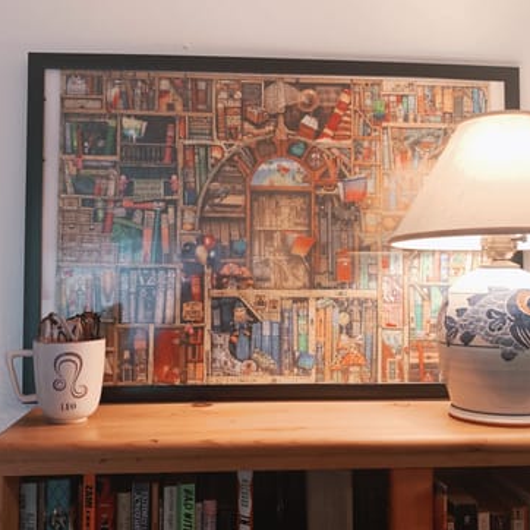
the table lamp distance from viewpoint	84.1 cm
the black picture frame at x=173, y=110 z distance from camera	104.6 cm
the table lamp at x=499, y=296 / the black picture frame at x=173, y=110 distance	59.3 cm
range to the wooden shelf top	80.9 cm
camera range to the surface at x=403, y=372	104.5 cm
